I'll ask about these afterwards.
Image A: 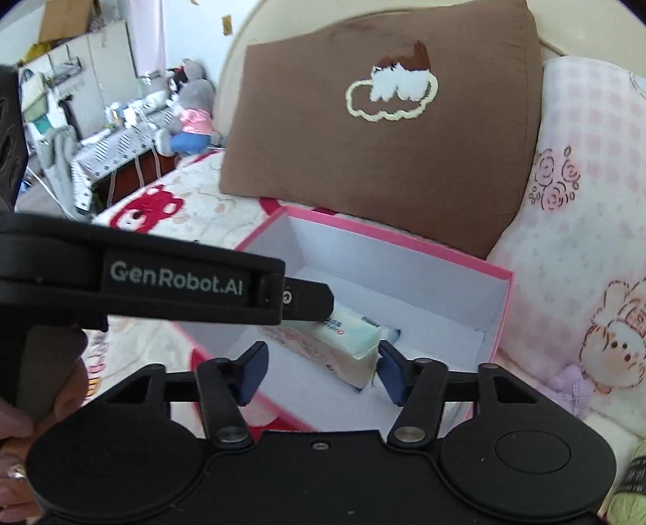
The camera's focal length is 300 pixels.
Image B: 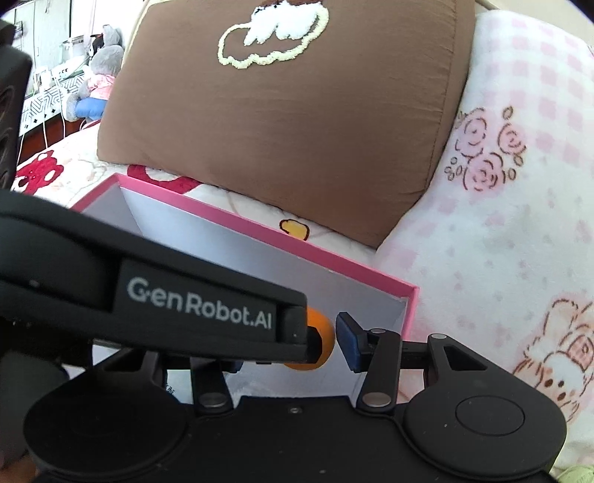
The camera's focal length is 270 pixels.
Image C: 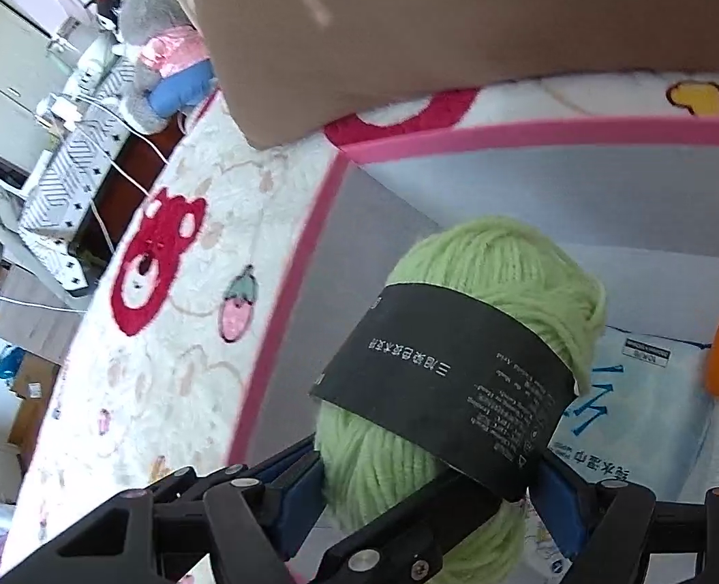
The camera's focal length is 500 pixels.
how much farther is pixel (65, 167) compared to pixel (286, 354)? 797 millimetres
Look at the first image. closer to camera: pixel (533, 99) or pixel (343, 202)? pixel (533, 99)
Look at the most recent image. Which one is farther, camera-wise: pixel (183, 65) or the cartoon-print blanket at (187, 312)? pixel (183, 65)
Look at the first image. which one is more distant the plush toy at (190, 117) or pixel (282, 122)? the plush toy at (190, 117)
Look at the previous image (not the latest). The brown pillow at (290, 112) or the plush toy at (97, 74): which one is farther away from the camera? the plush toy
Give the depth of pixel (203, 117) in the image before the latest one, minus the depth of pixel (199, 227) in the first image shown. -278 millimetres
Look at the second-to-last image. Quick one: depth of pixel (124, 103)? 347 millimetres
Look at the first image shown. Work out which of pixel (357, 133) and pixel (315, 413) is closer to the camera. pixel (315, 413)
